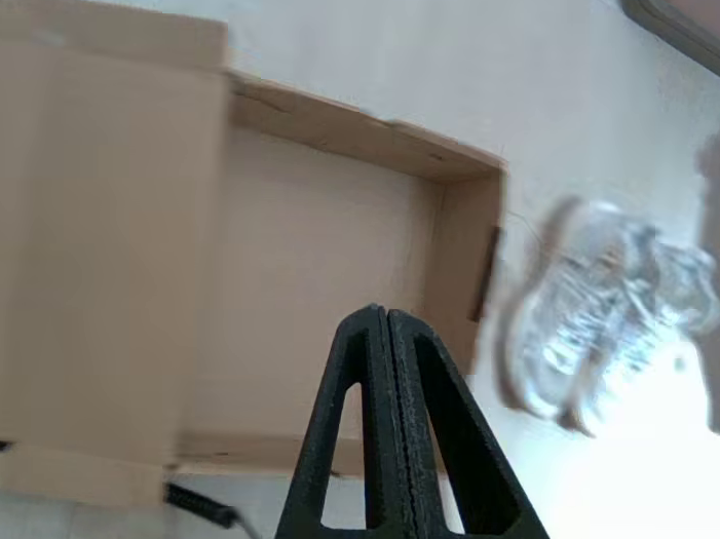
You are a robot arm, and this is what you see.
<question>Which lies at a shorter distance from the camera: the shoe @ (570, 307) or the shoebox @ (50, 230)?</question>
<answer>shoebox</answer>
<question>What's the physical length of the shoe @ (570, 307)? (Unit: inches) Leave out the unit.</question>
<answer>11.8</answer>
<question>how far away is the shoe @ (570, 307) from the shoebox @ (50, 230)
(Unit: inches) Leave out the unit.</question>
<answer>25.4</answer>
